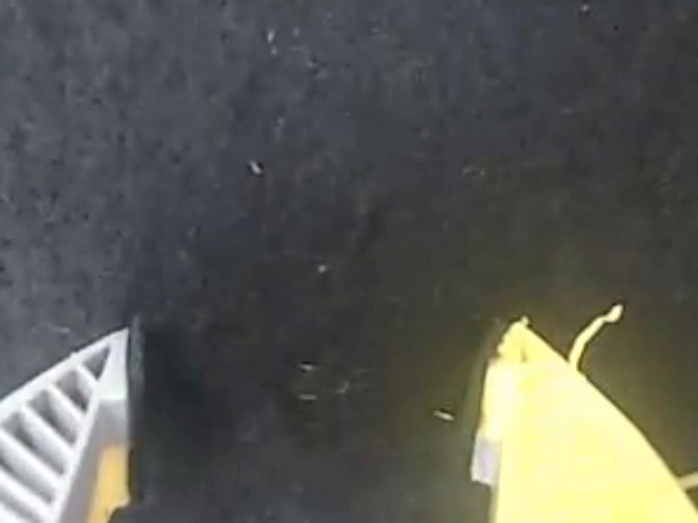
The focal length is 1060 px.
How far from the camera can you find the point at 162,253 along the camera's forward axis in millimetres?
120

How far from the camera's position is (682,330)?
0.128m

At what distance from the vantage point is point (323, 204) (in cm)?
12.0

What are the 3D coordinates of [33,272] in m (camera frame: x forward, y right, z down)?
(0.119, -0.036, 0.001)

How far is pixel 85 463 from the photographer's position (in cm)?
9.9

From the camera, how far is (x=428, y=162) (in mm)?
120

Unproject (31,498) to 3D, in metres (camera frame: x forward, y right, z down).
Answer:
(0.093, -0.028, 0.021)

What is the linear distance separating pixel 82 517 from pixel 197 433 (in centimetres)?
2.8

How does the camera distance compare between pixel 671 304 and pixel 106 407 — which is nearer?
pixel 106 407

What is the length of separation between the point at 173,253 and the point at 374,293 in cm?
2.4

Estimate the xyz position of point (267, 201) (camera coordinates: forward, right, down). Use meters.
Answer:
(0.120, -0.009, -0.007)

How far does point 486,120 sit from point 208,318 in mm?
39

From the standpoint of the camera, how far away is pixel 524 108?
0.120 meters

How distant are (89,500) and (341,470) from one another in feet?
0.120

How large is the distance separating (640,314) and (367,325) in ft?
0.103

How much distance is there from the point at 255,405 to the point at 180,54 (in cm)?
4.2

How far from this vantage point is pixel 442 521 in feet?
0.428

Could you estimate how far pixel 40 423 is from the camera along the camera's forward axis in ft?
0.335

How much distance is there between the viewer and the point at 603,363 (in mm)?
128
